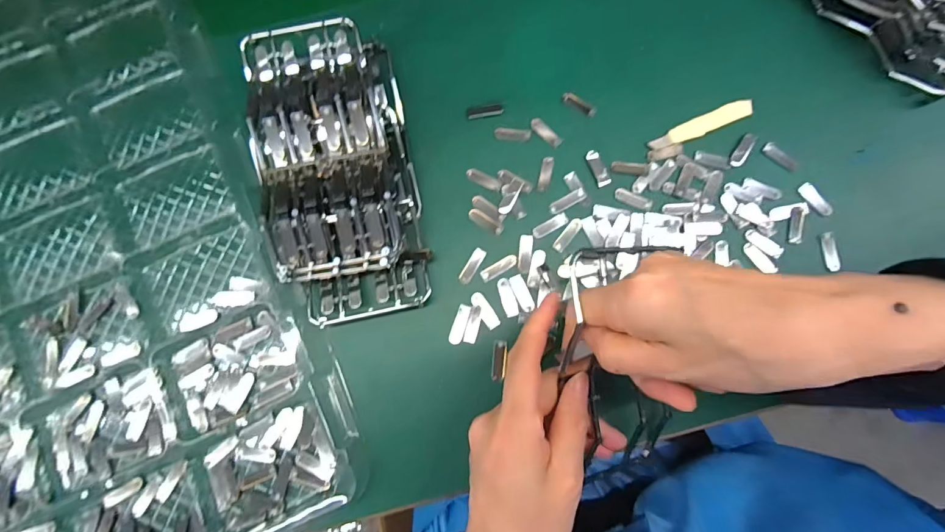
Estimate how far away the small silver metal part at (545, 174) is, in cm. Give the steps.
Edge pixels: (549, 156), (541, 191)
Actual size ≈ 2.7 cm
Size in the image = √((549 - 541)² + (191 - 156)²) = 36 px
Focal length ≈ 420 px
Depth = focal length × actual size / size in the image = 420 × 2.7 / 36 = 31.5 cm
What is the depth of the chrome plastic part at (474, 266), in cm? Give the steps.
Edge pixels: (482, 249), (461, 283)
Actual size ≈ 2.9 cm
Size in the image = √((482 - 461)² + (283 - 249)²) = 40 px
Depth = focal length × actual size / size in the image = 420 × 2.9 / 40 = 30.4 cm
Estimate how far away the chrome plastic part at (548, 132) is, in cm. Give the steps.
Edge pixels: (531, 120), (559, 145)
Actual size ≈ 2.9 cm
Size in the image = √((559 - 531)² + (145 - 120)²) = 38 px
Depth = focal length × actual size / size in the image = 420 × 2.9 / 38 = 32.1 cm
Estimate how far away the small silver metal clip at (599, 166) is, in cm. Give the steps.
Edge pixels: (589, 150), (606, 185)
Actual size ≈ 3.0 cm
Size in the image = √((606 - 589)² + (185 - 150)²) = 39 px
Depth = focal length × actual size / size in the image = 420 × 3.0 / 39 = 32.3 cm
